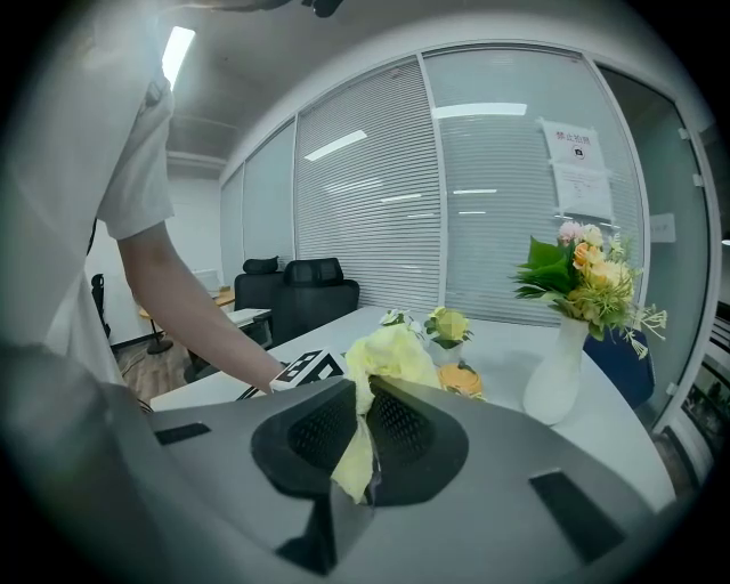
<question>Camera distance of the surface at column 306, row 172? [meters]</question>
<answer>Maybe 1.143 m.</answer>
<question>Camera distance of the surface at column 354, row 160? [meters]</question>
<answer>Maybe 0.920 m.</answer>
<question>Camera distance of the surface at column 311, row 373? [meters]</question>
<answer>Maybe 0.155 m.</answer>
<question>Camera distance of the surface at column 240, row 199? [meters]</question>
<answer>Maybe 1.794 m.</answer>
